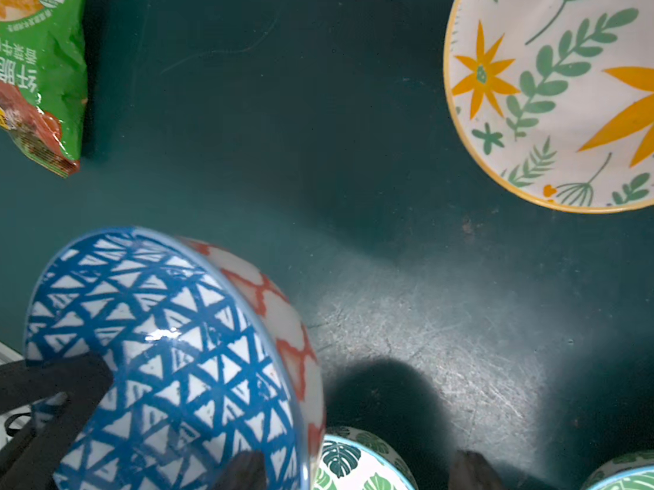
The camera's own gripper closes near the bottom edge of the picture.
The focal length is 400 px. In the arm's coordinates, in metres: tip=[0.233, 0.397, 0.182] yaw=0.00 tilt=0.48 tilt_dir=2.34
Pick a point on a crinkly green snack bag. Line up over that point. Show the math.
Crinkly green snack bag: pixel (22, 47)
Spot straight below the gripper: (432, 307)
Gap right in the image ≈ -0.292 m
Gap up in the image ≈ 0.163 m
Image right, in the arm's axes = (cos(yaw), sin(yaw)) = (cos(0.00), sin(0.00)) = (1.000, 0.000)
Image up, in the arm's axes = (-sin(yaw), cos(yaw)) = (0.000, 1.000)
Move = gap right × image right + gap up × image up = -0.292 × (1.000, 0.000) + 0.163 × (0.000, 1.000) = (-0.292, 0.163) m
New position = tip + move = (0.233, 0.397) + (-0.292, 0.163) = (-0.059, 0.560) m
Distance to move = √((-0.292)² + 0.163²) = 0.334 m
Already lined up (within 0.02 m)? 0.334 ≥ 0.02, so no
